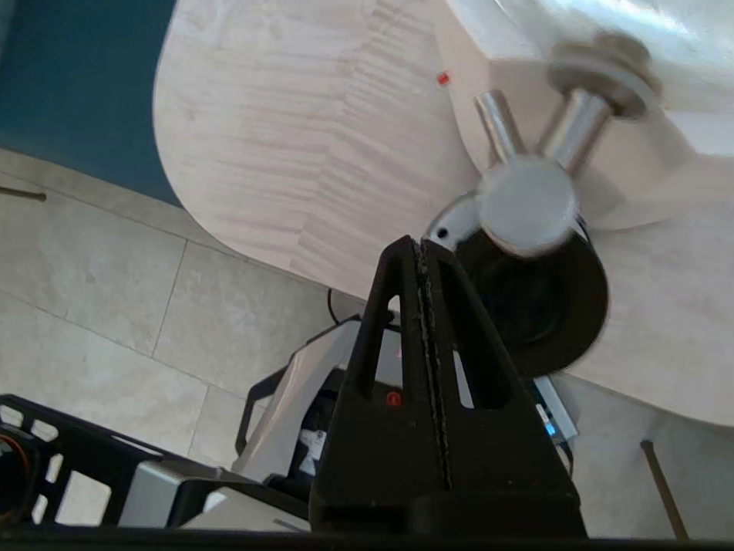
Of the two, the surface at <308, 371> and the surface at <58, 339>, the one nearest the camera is the surface at <308, 371>.
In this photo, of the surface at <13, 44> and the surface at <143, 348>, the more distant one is the surface at <143, 348>.
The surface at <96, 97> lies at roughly 32.5 inches from the camera.
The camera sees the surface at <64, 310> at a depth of 56.3 inches.
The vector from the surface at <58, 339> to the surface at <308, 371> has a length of 35.4 inches.
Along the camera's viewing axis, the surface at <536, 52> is 6.1 inches out.
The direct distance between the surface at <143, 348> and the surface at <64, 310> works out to 11.4 inches.
